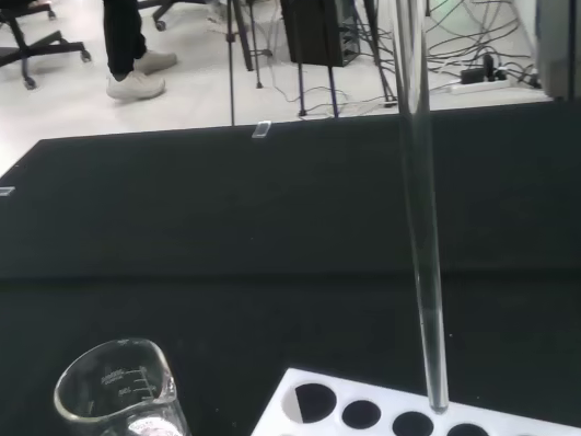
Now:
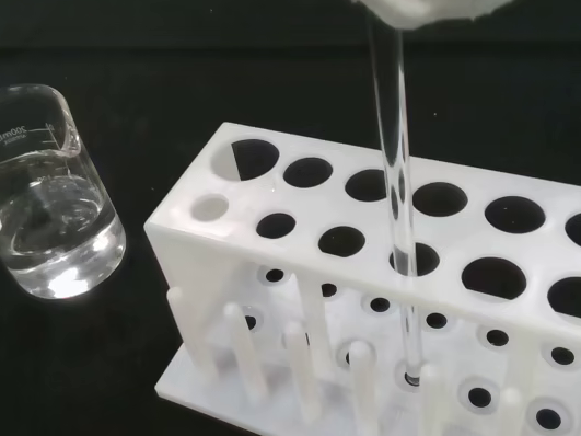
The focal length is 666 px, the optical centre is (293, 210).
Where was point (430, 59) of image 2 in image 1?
[442, 284]
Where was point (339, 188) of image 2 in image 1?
[388, 429]
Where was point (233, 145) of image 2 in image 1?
[297, 389]
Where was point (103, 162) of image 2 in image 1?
hidden
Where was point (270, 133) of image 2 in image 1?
[327, 377]
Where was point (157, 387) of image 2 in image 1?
out of view
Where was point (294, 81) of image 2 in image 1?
[330, 305]
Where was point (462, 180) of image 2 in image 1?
[484, 422]
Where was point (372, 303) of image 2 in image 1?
out of view
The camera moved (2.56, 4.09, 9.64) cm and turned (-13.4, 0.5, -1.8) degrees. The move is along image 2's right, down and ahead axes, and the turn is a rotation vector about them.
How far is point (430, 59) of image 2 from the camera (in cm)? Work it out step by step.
In image 1: (442, 284)
Lens distortion: small
Without the rotation = (442, 284) rotated by (13.4, -0.5, 1.8) degrees = (436, 132)
Disparity in y = 132 − 59 = 73 px
Pixels from centre = 132 − 210 = -78 px
Depth = (focal length × move down − pixels from centre × move ahead) ÷ disparity = (666 × 4.09 − (-78) × 9.64) ÷ 73 = (2723.94 − (-751.92)) ÷ 73 = 3475.86 ÷ 73 = 47.6 cm
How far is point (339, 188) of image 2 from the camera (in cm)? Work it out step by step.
In image 1: (388, 429)
Lens distortion: small
Without the rotation = (388, 429) rotated by (13.4, -0.5, 1.8) degrees = (374, 268)
Disparity in y = 268 − 188 = 80 px
Pixels from centre = 268 − 210 = 58 px
Depth = (focal length × move down − pixels from centre × move ahead) ÷ disparity = (666 × 4.09 − 58 × 9.64) ÷ 80 = (2723.94 − 559.12) ÷ 80 = 2164.82 ÷ 80 = 27.1 cm
